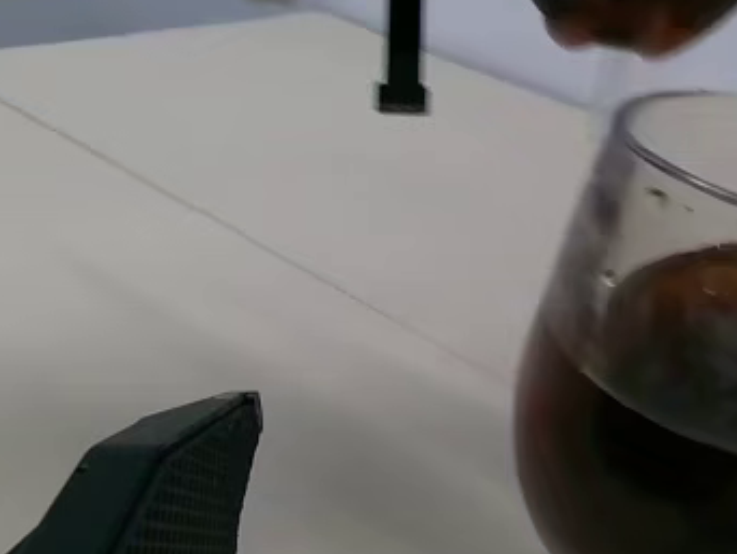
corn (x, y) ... not visible
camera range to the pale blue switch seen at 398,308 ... not in this picture
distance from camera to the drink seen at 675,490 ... 13.0cm
